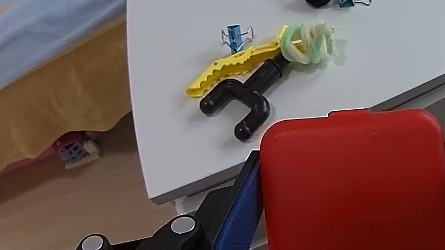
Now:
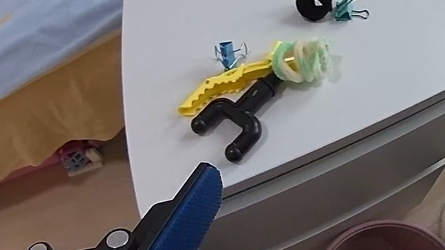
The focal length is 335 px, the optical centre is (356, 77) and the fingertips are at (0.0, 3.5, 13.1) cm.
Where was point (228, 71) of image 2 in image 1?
[236, 54]
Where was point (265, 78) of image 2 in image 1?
[273, 59]
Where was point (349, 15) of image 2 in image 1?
[352, 2]
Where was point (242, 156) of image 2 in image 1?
[251, 134]
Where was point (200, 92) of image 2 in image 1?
[209, 74]
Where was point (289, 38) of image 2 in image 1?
[295, 22]
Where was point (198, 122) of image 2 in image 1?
[206, 102]
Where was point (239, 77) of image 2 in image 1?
[247, 59]
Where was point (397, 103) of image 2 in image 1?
[401, 86]
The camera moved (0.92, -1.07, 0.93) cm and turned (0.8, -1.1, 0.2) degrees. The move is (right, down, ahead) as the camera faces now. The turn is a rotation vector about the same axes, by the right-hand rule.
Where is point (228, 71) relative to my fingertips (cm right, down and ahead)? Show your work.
Match in image 1: (236, 54)
Lens distortion: too large to triangulate
Depth ≈ 25.3 cm
Right of the camera ≈ -10.2 cm
Down from the camera ≈ -0.4 cm
Offset = (right, down, depth) - fingertips = (-10.2, -0.4, 25.3) - (0.0, 3.5, 13.1) = (-10.2, -3.9, 12.2) cm
Is that point where the fingertips would close? no
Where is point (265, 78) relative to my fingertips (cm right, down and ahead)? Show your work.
Match in image 1: (273, 59)
Lens distortion: small
Without the rotation = (273, 59) rotated by (-0.8, 1.1, -0.2) degrees = (280, 64)
Shift in x = 280 - 265 = 15 px
Pixels from centre = 280 - 356 = -76 px
Depth = (focal length × move right - pixels from centre × move ahead) / shift = (335 × 0.92 - (-76) × 0.93) / 15 = (308.2 - (-70.68)) / 15 = 378.88 / 15 = 25.3 cm
Right of the camera ≈ -7.1 cm
Down from the camera ≈ 0.1 cm
Offset = (right, down, depth) - fingertips = (-7.1, 0.1, 25.3) - (0.0, 3.5, 13.1) = (-7.1, -3.4, 12.2) cm
Is that point where the fingertips would close? no
